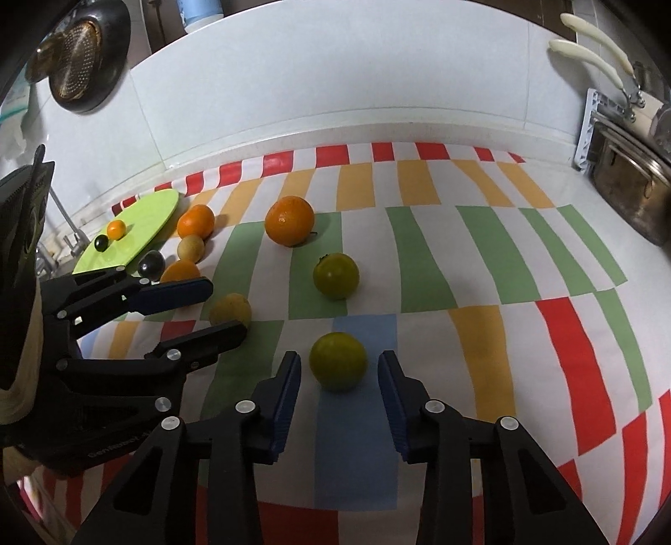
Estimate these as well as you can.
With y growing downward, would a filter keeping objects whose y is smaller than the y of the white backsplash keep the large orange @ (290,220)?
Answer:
no
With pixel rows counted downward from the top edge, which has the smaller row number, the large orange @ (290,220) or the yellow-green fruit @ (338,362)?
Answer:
the large orange
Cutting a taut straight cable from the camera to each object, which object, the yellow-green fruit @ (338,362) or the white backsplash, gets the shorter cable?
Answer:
the yellow-green fruit
